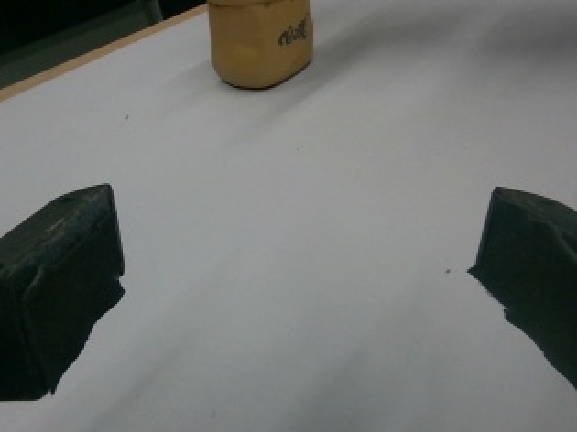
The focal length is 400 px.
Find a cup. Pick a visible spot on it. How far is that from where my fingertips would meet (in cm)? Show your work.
Where the fingertips would meet: pixel (306, 226), depth ~ 11.2 cm
Cup: pixel (262, 41), depth ~ 28.1 cm
Ahead = object depth - fingertip depth = 28.1 - 11.2 = 16.9 cm
Right of the fingertips ~ -1.6 cm
Down from the fingertips ~ -12.9 cm
Distance = sqrt(ahead**2 + right**2 + down**2) = sqrt(16.9**2 + (-1.6)**2 + (-12.9)**2) = 21.3 cm
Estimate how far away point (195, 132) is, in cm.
27.5
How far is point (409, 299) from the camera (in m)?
0.158
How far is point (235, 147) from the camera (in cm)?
25.5
